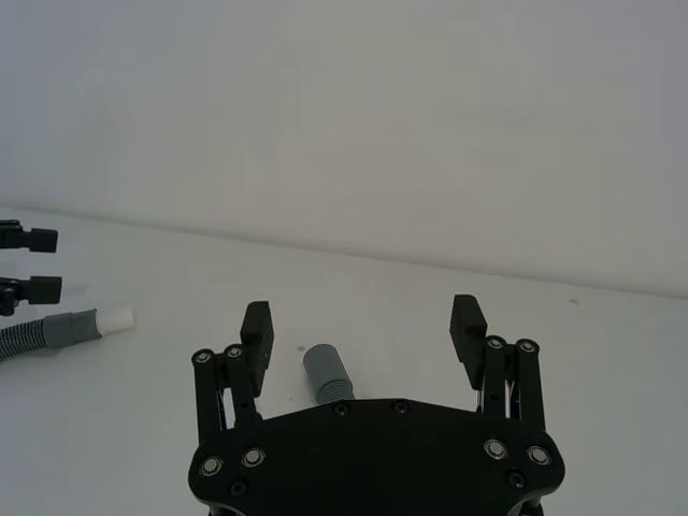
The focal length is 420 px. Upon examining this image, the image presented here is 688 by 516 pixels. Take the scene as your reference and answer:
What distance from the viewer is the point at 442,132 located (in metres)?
0.350

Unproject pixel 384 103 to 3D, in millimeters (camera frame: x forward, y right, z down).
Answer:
(349, 32, -128)

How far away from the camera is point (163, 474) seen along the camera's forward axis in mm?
244

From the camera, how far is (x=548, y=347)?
12.54 inches

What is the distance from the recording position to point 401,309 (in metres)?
0.368

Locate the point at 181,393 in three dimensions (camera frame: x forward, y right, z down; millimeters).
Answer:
(291, -114, 94)

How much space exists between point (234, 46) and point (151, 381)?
0.276 meters

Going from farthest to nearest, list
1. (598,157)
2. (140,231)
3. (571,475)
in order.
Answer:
(140,231), (598,157), (571,475)

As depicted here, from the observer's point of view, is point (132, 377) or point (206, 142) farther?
point (206, 142)

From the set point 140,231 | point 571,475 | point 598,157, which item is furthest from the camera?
point 140,231

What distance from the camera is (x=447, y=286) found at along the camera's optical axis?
39.8 cm

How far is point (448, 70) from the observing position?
322 millimetres

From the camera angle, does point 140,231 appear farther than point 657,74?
Yes

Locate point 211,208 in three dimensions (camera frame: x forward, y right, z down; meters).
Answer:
(0.456, -0.146, -0.054)

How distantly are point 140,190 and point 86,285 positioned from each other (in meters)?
0.127

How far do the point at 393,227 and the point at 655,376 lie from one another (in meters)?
0.236

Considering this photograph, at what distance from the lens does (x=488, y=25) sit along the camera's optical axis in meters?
0.298

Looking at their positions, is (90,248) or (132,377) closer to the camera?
(132,377)

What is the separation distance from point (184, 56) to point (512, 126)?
28.7 centimetres

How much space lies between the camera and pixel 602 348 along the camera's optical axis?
0.315 m

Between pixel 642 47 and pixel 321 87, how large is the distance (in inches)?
9.16

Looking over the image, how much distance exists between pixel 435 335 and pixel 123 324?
257mm

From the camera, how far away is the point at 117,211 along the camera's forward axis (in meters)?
0.491
